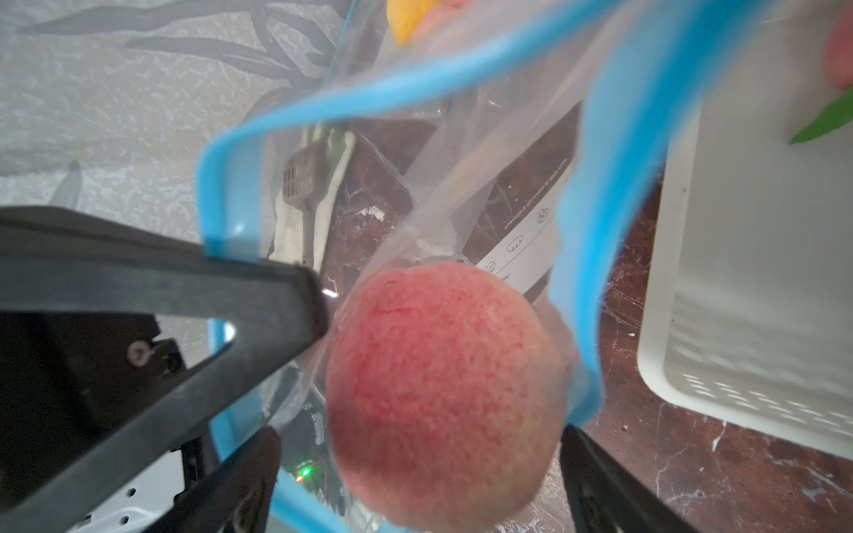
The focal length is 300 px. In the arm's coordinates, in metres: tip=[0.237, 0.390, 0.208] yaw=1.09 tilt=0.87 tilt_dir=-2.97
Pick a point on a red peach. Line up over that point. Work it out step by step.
Red peach: pixel (443, 396)
Where the gripper would land: (418, 439)
Error right in the image ~ 0.016 m
Error up in the image ~ 0.015 m
Image right, in the arm's axes = (cos(yaw), sin(yaw)) = (cos(1.09), sin(1.09)) = (0.462, 0.887)
Image up, in the arm's axes = (-sin(yaw), cos(yaw)) = (-0.887, 0.462)
Move = error right * image right + error up * image up = 0.016 * (0.462, 0.887) + 0.015 * (-0.887, 0.462) = (-0.006, 0.021) m
Target = tip + move = (0.237, 0.390) + (-0.006, 0.021) = (0.231, 0.411) m
Length of the move = sqrt((-0.006)**2 + 0.021**2) = 0.022 m
Already lined up (within 0.02 m)? 0.022 >= 0.02, so no
